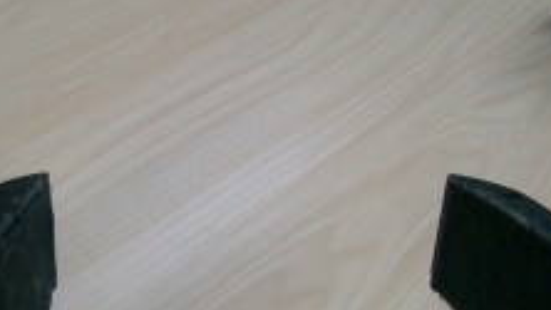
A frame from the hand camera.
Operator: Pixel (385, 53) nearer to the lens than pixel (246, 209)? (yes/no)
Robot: No.
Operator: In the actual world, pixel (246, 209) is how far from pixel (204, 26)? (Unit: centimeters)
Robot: ~14.2 cm.
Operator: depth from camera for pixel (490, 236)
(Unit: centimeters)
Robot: ~8.8 cm.
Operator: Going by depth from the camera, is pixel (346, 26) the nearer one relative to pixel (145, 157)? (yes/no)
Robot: No.
